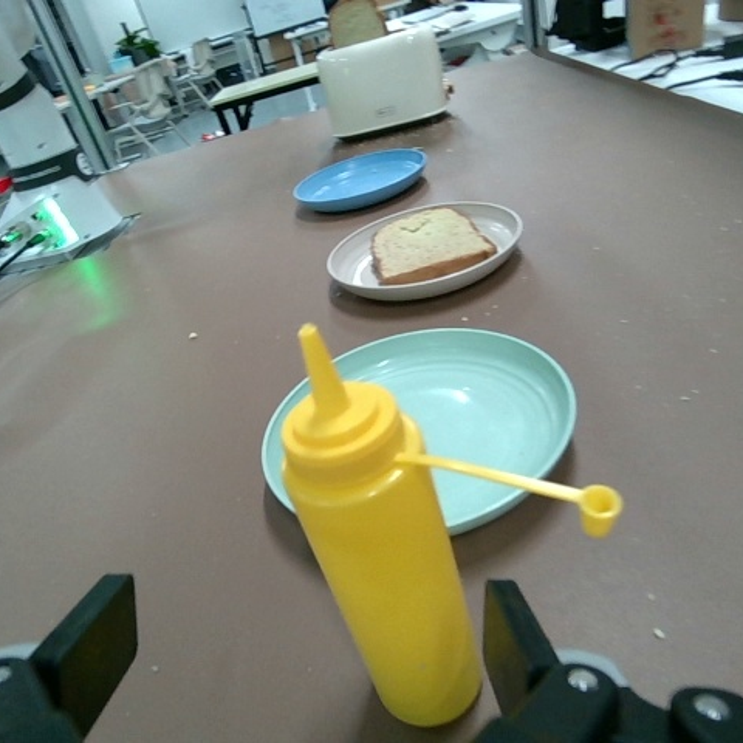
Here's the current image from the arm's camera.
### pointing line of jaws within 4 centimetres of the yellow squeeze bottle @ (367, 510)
Yes

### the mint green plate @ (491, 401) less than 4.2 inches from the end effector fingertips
No

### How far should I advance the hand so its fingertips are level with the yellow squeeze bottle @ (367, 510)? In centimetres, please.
1.2

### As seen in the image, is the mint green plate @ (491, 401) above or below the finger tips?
Above

